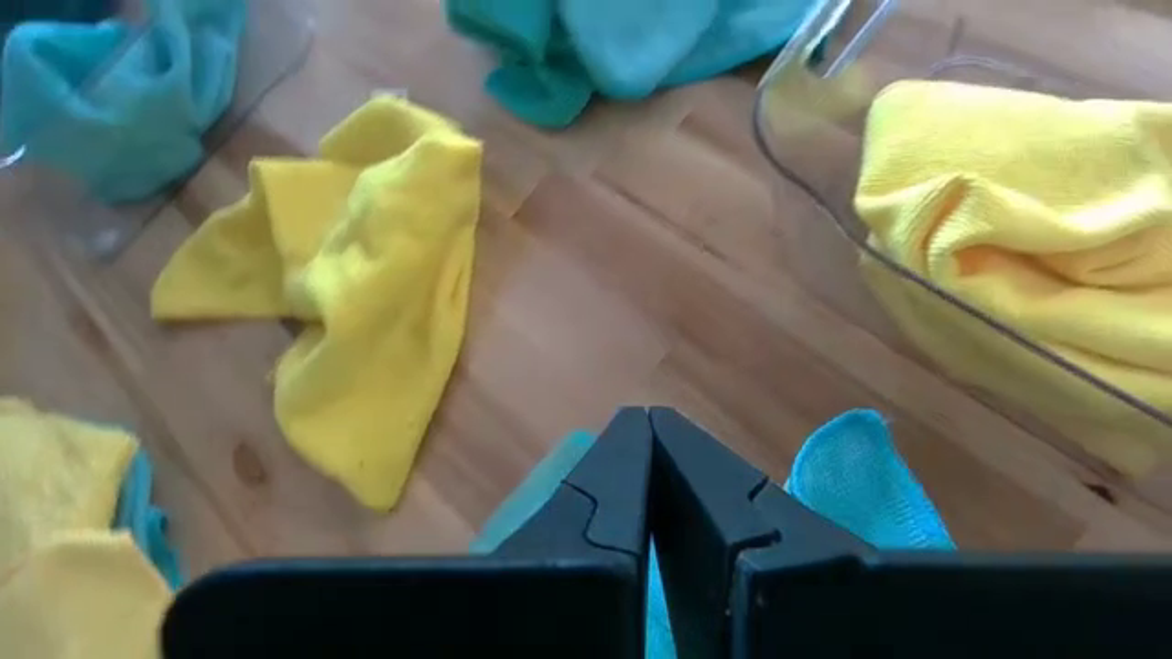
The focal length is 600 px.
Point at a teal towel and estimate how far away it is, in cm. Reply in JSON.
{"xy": [116, 92], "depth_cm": 36.0}
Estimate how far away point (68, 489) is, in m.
0.294
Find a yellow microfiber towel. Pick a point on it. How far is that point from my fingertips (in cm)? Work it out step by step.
Where the fingertips would meet: at (653, 432), depth ≈ 10.9 cm
Yellow microfiber towel: at (339, 249), depth ≈ 29.7 cm
Forward = object depth - fingertip depth = 29.7 - 10.9 = 18.8 cm
Right of the fingertips ≈ -13.9 cm
Down from the fingertips ≈ -5.9 cm
Total distance = √(forward² + right² + down²) = √(18.8² + (-13.9)² + (-5.9)²) = 24.1 cm
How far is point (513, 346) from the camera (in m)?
0.308
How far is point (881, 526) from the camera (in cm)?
18.2
